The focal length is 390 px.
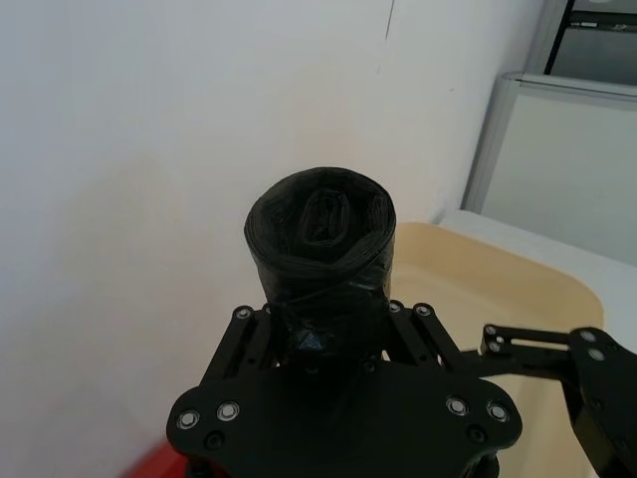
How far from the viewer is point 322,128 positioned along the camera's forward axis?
304mm

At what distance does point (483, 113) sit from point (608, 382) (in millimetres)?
616

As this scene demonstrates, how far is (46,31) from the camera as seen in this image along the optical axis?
0.454 ft

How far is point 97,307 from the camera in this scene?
7.65 inches

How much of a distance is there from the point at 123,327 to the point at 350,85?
9.39 inches

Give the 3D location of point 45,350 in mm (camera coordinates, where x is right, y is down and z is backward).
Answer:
(-126, 51, -179)

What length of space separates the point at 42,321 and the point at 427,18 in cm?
40.0

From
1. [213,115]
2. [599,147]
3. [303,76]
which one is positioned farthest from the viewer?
[599,147]

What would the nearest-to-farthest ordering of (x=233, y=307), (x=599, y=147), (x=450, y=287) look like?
(x=233, y=307) < (x=450, y=287) < (x=599, y=147)

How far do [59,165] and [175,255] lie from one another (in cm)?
8.4

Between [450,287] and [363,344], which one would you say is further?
[450,287]

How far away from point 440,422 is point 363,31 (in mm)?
288

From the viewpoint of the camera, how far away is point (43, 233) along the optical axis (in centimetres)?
16.1

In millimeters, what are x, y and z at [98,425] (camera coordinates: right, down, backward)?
(-126, 107, -222)

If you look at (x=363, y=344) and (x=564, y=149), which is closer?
(x=363, y=344)

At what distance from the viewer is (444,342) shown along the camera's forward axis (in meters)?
0.14

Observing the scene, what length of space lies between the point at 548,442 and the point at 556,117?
0.53 m

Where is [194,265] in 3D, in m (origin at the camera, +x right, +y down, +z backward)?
(-0.077, 0.016, -0.244)

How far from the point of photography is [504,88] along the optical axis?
2.181 feet

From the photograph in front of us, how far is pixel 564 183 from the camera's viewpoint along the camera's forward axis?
0.68m

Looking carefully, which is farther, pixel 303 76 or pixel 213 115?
pixel 303 76

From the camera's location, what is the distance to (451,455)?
0.300 ft

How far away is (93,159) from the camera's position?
168 millimetres
